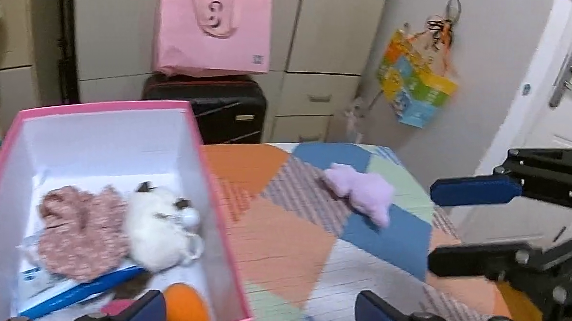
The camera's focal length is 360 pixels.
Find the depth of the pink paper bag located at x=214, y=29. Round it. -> 89 centimeters
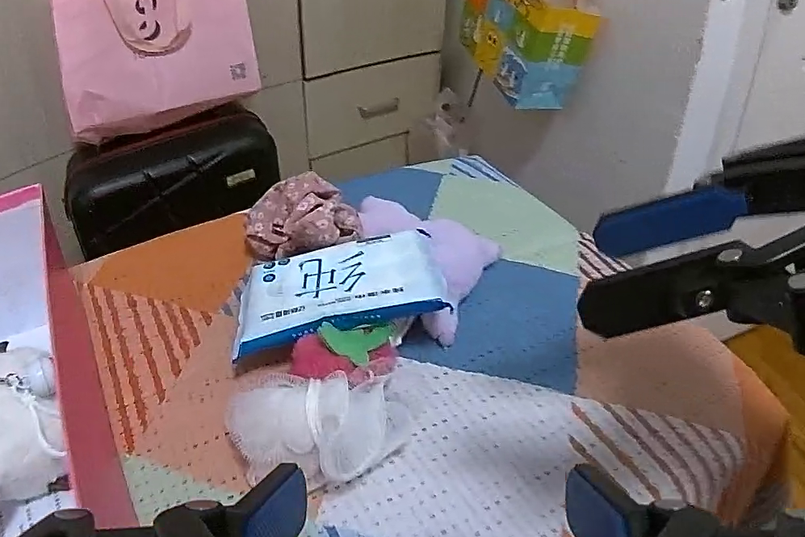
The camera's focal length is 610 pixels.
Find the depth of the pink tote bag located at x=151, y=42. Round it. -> 78 centimeters
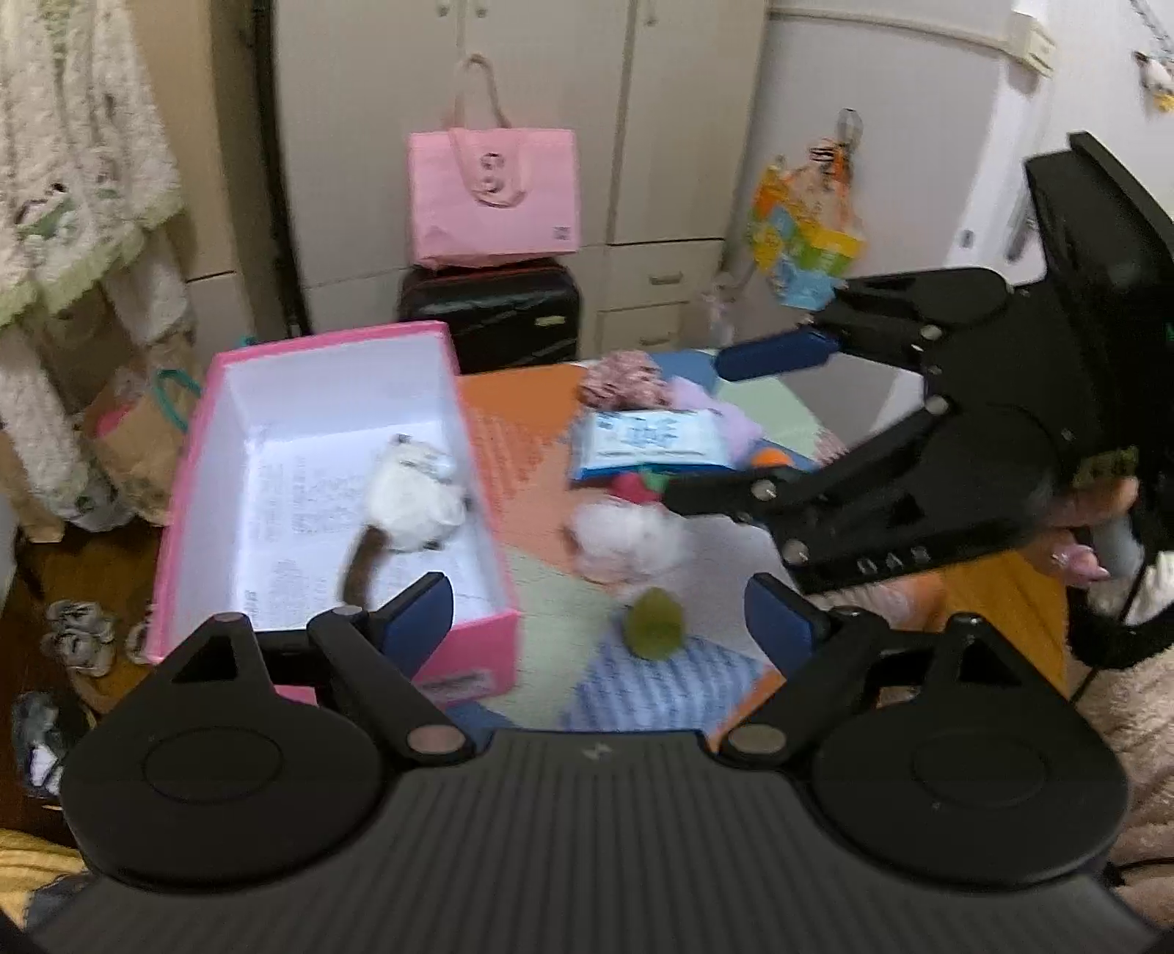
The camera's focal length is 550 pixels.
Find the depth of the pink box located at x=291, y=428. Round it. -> 46 centimeters
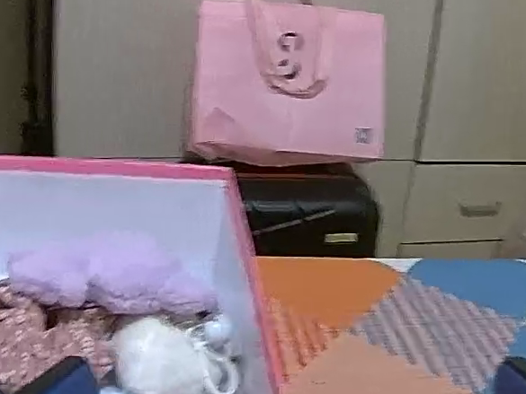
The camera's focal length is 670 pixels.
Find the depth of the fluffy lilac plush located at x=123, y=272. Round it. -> 37 centimeters
